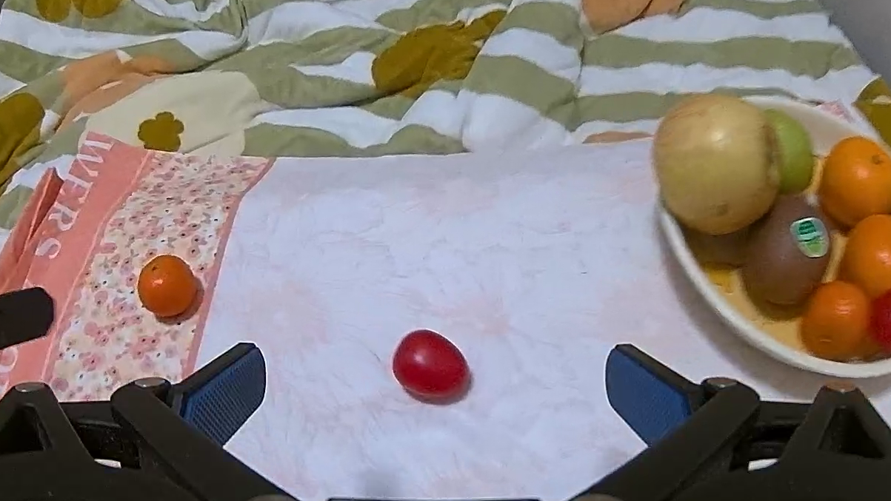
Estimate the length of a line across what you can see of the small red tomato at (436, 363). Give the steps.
Real span ≈ 3.1 cm
Endpoints: (407, 393), (455, 345)
Span in pixels = √((455 − 407)² + (393 − 345)²) = 68 px
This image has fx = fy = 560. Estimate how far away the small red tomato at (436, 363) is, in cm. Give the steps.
Distance = focal length × real span / span in pixels = 560 × 3.1 / 68 = 25.5 cm
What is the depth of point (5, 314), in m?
0.14
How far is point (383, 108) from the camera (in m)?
0.70
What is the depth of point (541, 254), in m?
0.30
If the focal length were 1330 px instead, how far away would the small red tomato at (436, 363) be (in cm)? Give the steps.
Distance = focal length × real span / span in pixels = 1330 × 3.1 / 68 = 60.6 cm
